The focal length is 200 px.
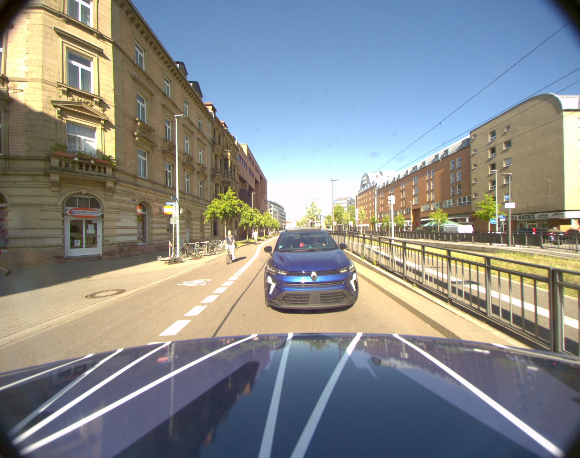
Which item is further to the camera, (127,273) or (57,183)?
(57,183)

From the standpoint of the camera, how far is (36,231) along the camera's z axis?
32.5ft

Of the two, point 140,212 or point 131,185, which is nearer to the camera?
point 131,185

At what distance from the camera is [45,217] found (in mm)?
9964

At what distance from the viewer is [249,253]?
1592 centimetres

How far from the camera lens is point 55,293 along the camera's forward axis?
238 inches

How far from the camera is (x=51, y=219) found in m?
10.1

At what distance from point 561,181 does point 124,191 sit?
151 feet

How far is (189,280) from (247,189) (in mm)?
40989

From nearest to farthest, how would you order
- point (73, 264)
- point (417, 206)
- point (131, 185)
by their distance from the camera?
point (73, 264) < point (131, 185) < point (417, 206)

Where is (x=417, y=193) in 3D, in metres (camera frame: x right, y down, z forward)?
(34.96, -10.52, 56.29)

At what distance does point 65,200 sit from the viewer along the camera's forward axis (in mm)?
10542

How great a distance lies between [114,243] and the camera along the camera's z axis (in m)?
11.9

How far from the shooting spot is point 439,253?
12.3m

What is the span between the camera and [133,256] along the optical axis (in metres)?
13.0

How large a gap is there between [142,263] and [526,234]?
22.3m

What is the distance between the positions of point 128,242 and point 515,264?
66.8ft

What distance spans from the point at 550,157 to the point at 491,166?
8.32 metres

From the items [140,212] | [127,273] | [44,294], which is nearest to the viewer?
[44,294]

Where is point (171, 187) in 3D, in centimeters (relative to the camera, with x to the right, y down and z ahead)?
(-1038, -384, 1772)

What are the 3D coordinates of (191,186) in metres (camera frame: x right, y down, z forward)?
(-10.12, -4.52, 20.77)

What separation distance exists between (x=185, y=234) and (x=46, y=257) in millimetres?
10557

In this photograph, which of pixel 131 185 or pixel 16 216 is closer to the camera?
pixel 16 216
